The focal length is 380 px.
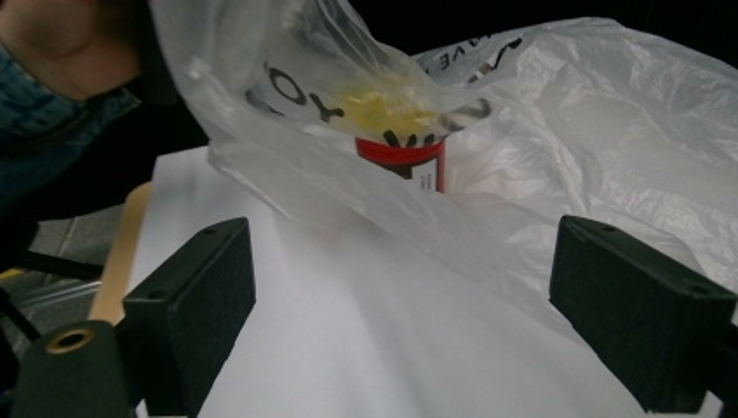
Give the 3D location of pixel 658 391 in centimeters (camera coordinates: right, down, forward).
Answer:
(5.3, 3.4, 6.9)

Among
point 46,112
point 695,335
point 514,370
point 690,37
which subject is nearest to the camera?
point 695,335

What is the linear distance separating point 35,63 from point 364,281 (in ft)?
0.843

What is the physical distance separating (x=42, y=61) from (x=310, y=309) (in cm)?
23.8

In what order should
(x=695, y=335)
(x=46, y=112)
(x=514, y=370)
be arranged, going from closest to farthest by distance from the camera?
1. (x=695, y=335)
2. (x=514, y=370)
3. (x=46, y=112)

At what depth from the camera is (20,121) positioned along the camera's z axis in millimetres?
258

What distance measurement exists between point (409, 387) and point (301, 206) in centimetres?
15.7

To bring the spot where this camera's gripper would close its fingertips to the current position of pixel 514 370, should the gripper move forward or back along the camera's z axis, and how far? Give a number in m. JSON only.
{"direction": "forward", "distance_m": 0.084}

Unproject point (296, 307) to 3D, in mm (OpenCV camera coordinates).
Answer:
(-45, 63, 240)

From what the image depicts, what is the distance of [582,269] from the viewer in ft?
0.288

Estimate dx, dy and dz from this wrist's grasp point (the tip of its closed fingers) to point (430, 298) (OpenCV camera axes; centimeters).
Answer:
(3.0, 4.9, 12.3)

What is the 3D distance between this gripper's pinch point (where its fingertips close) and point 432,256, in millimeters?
153

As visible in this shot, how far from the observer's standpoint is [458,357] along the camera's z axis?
205mm

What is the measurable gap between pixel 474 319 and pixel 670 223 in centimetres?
16.0

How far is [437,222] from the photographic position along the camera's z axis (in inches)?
10.60

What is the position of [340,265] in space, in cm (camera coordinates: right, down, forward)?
(-2.0, 4.0, 26.4)

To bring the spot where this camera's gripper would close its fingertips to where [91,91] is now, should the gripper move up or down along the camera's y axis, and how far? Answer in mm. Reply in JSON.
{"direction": "up", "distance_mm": 90}

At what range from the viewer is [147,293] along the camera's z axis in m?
0.064

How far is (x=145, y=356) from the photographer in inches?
2.52

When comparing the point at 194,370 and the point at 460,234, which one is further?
the point at 460,234

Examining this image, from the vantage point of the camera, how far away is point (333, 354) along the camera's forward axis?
213mm

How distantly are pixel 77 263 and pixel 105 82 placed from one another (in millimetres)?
1169

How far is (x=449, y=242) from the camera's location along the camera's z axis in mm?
263

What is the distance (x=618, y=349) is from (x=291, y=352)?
0.177 m

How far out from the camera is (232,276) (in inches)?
3.39

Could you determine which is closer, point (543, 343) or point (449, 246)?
point (543, 343)

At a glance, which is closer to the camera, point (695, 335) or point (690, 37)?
point (695, 335)
